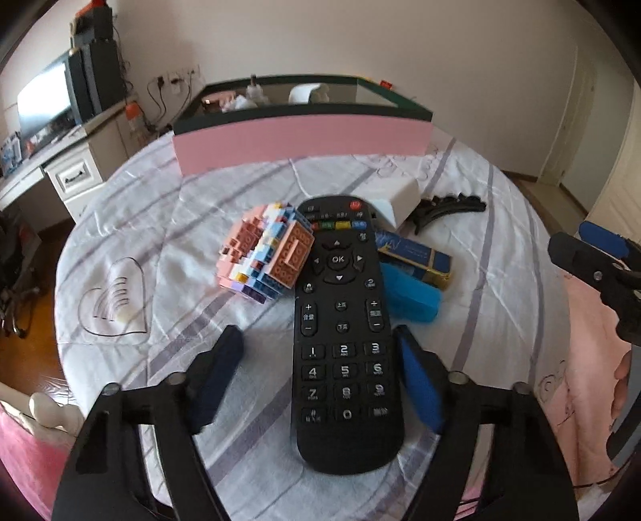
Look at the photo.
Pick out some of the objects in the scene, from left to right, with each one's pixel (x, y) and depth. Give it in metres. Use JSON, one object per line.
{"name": "colorful building block toy", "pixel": [263, 255], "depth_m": 0.104}
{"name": "pink box", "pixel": [269, 139], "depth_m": 0.212}
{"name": "black remote control", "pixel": [347, 410], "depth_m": 0.080}
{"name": "bright blue plastic object", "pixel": [408, 297], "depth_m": 0.118}
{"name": "blue and yellow box", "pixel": [427, 264], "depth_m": 0.134}
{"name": "black hair clip", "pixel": [428, 211], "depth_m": 0.178}

